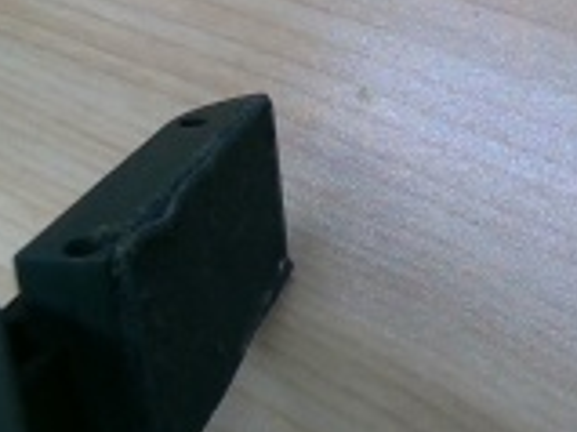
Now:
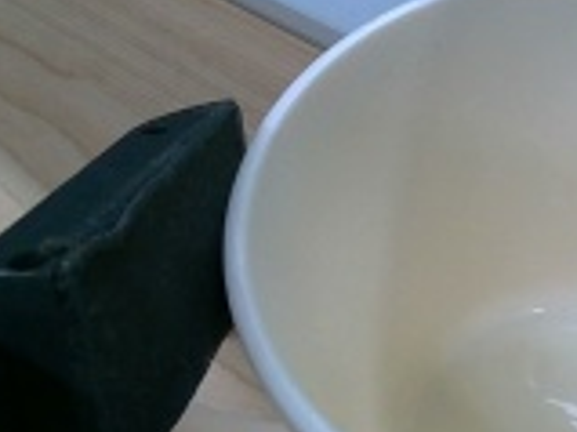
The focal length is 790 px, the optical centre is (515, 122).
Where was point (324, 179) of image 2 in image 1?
out of view
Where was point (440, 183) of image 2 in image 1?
out of view
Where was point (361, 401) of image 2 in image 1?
out of view
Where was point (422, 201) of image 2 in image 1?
out of view
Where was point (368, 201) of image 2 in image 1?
out of view
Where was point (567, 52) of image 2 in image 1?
out of view
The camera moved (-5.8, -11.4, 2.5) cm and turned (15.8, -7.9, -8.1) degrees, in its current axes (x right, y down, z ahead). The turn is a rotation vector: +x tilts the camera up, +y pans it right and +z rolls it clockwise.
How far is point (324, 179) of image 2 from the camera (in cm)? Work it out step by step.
Same point in image 1: out of view, so can't triangulate
Estimated depth ≈ 10.3 cm
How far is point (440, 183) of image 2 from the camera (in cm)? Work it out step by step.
Same point in image 1: out of view, so can't triangulate
Estimated depth ≈ 12.9 cm
